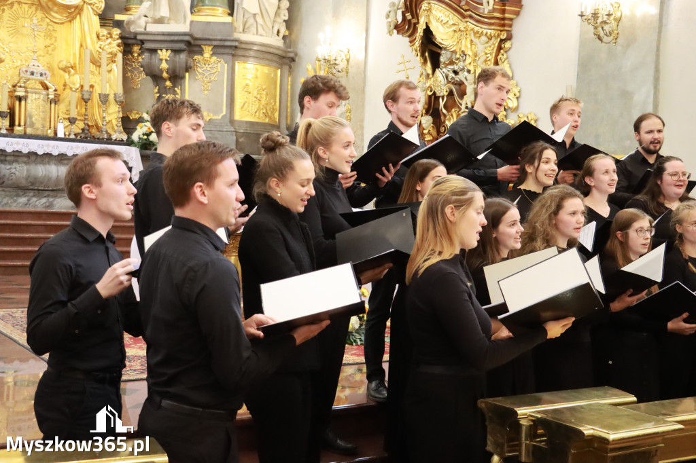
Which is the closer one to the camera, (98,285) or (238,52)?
(98,285)

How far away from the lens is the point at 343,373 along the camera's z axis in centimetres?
435

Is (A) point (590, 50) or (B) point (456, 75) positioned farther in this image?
(B) point (456, 75)

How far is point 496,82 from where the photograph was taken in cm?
444

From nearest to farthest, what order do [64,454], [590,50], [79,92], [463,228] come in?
[64,454]
[463,228]
[590,50]
[79,92]

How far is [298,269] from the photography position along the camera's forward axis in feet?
8.66

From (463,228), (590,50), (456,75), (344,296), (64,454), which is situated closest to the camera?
(64,454)

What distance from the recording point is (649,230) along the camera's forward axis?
371 cm

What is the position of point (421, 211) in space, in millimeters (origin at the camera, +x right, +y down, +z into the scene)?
(261, -72, 2711)

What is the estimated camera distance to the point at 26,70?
10.1 metres

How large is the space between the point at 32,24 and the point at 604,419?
10609 millimetres

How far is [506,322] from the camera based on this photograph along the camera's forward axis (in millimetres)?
2510

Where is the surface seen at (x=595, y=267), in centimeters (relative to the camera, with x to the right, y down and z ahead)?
(104, 15, 319)

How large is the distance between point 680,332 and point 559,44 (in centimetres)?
497

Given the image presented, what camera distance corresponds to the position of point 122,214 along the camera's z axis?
248 cm

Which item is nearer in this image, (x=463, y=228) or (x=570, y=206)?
(x=463, y=228)

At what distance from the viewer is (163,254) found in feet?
6.57

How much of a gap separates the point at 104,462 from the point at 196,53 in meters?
9.98

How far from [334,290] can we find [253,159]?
1526mm

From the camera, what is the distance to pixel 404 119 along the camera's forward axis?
4297 millimetres

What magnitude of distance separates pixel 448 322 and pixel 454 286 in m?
0.12

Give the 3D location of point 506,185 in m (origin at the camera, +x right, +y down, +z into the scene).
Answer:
(0.94, -0.27, 4.50)

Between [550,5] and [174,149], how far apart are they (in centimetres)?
595
